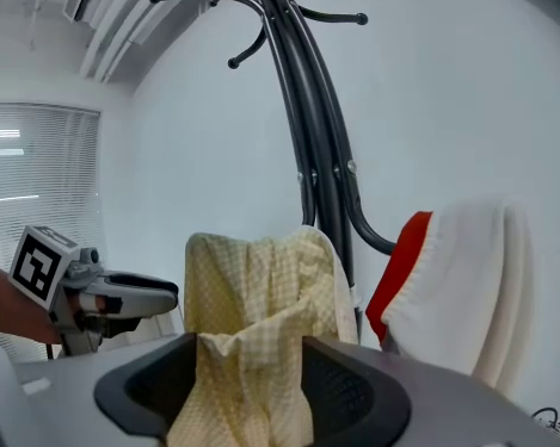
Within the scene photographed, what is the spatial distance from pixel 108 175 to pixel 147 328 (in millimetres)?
1302

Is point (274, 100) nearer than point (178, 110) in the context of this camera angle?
Yes

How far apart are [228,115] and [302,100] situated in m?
0.716

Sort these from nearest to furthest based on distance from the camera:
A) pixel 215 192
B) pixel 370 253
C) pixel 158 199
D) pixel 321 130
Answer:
pixel 321 130 → pixel 370 253 → pixel 215 192 → pixel 158 199

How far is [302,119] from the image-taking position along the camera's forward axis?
175 millimetres

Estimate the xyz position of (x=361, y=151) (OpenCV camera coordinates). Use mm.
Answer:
(243, -214, 522)

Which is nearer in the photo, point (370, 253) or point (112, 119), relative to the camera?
point (370, 253)

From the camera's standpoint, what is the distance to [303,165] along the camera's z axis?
0.592ft

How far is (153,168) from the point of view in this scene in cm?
106.0

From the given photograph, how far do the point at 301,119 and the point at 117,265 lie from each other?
161.5cm

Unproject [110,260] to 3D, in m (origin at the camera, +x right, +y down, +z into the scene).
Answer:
(-1.308, 0.253, 1.019)

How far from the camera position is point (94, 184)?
1.003 metres

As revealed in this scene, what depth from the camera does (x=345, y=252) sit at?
0.150 m

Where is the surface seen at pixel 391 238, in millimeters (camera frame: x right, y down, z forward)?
(319, 37, 491)

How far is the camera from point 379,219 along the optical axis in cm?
50.7

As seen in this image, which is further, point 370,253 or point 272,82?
point 272,82

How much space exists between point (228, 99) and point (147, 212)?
965mm

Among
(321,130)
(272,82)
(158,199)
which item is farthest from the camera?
(158,199)

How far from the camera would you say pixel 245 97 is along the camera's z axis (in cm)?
69.8

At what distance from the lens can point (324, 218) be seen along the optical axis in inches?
6.95

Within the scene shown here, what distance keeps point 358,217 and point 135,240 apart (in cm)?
164.7

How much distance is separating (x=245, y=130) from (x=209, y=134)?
220 millimetres

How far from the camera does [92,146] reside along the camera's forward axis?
998mm
